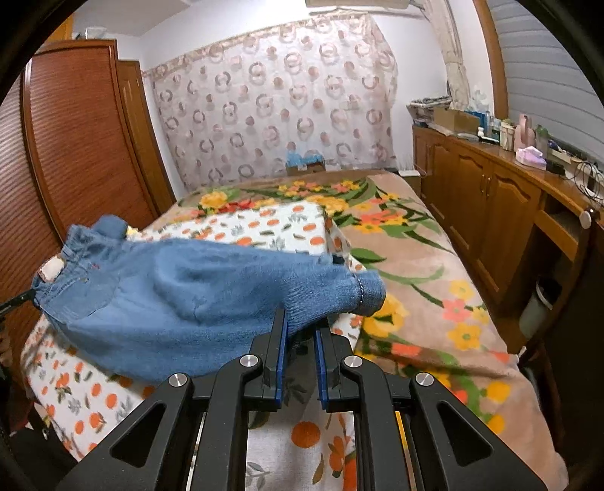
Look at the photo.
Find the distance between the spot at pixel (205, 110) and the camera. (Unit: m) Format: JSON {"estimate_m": 1.677}
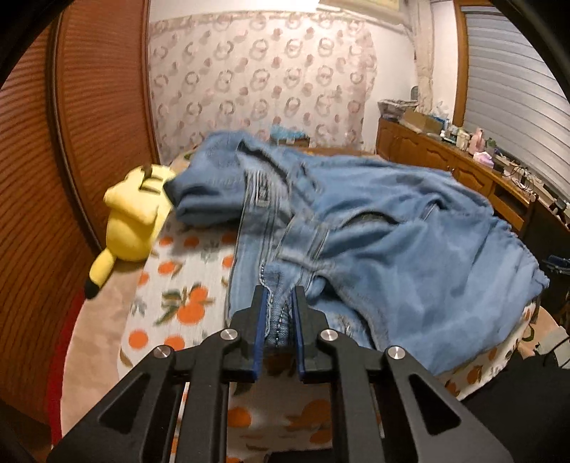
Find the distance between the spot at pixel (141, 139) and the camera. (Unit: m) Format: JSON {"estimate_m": 0.896}
